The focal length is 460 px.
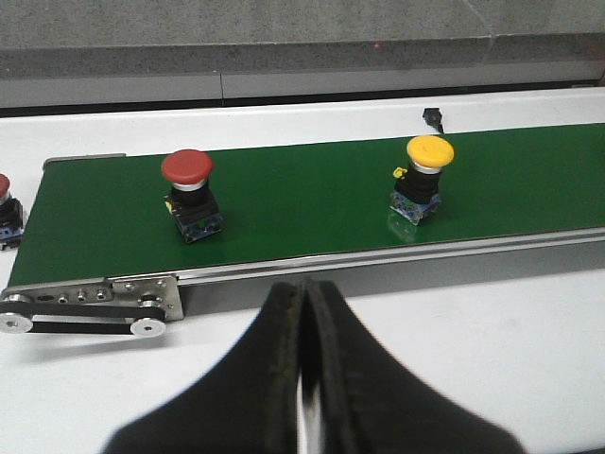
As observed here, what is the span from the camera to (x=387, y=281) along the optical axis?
460mm

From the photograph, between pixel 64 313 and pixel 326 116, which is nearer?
pixel 64 313

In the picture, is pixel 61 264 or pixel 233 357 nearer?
pixel 233 357

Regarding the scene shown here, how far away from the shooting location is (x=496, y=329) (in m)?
0.43

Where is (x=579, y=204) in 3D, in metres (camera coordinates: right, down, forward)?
(0.263, -0.001, 0.444)

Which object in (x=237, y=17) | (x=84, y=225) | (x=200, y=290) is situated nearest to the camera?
(x=84, y=225)

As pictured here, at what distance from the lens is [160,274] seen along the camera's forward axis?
375mm

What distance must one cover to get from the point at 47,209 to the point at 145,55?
0.830ft

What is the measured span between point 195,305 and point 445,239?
23.6cm

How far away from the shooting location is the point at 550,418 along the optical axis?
0.37 m

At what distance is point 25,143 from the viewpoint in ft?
1.91

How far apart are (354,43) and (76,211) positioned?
39.2cm

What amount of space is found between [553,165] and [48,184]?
1.642 feet

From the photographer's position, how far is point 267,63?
611mm

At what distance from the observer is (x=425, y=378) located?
0.39 meters

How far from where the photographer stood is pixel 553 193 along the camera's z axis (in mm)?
453

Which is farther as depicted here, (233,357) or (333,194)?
(333,194)

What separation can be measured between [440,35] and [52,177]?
49.8 cm

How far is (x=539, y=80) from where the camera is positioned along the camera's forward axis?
70.9cm

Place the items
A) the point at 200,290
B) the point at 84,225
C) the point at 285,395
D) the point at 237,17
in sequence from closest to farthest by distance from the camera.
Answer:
1. the point at 285,395
2. the point at 84,225
3. the point at 200,290
4. the point at 237,17

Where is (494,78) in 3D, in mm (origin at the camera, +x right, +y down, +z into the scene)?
(283, -189, 689)

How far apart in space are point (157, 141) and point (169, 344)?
0.29 metres

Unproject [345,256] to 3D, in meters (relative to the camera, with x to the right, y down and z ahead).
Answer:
(0.036, 0.043, 0.397)
